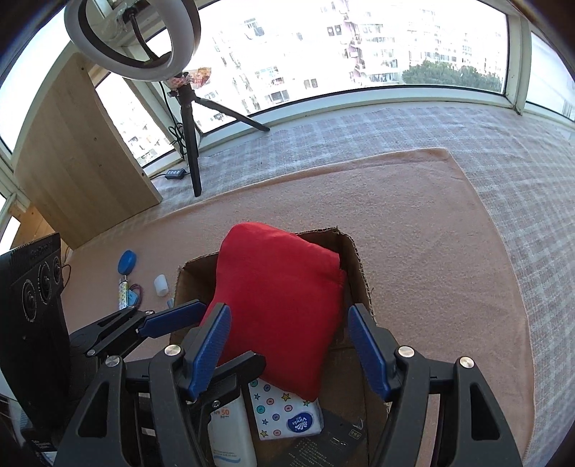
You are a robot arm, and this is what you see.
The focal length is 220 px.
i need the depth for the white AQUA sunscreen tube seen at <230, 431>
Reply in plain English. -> Approximately 14.1 cm.
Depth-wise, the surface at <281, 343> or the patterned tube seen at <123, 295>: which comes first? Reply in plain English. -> It looks like the surface at <281, 343> is nearer.
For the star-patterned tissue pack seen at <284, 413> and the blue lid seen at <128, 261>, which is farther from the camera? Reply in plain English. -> The blue lid, it's more distant.
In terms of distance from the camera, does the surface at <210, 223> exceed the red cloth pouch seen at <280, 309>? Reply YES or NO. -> YES.
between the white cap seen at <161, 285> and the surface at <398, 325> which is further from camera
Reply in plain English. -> The white cap seen at <161, 285> sits farther back.
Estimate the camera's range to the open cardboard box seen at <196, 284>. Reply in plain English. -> 21.9 cm or so.
